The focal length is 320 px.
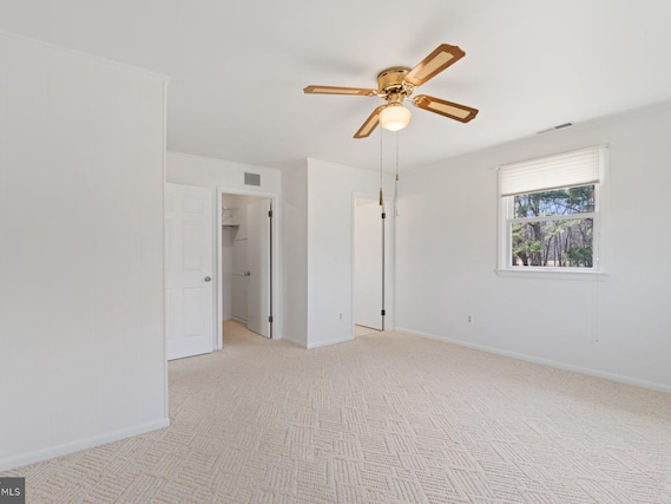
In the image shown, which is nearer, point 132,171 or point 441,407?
point 132,171

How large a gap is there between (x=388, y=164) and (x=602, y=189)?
238cm

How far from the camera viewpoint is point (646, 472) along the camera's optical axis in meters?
1.88

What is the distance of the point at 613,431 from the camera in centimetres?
230

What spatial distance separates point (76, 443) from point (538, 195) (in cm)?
464

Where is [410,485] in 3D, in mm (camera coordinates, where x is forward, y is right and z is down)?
(1725, 392, 1231)

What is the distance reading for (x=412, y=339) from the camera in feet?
15.3

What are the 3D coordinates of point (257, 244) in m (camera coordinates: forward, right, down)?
(4.85, -1.19, -0.11)

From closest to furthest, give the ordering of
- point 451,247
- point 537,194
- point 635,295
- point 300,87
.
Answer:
point 300,87 < point 635,295 < point 537,194 < point 451,247

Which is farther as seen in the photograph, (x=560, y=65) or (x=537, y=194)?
(x=537, y=194)

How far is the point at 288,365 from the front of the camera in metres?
3.54

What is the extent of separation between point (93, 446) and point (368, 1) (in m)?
3.00

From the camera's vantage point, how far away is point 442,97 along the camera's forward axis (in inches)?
104

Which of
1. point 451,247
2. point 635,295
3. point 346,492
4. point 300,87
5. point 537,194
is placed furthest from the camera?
point 451,247

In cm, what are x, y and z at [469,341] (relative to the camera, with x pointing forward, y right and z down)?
(427, 172, 116)

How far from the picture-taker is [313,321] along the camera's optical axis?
4244mm

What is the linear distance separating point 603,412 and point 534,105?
2.50 m

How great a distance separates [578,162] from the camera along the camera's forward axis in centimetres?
339

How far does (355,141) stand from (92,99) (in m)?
2.39

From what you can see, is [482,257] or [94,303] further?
[482,257]

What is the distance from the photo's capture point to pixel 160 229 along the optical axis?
2.23 m

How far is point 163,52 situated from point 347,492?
2.74 metres

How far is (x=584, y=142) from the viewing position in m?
3.36
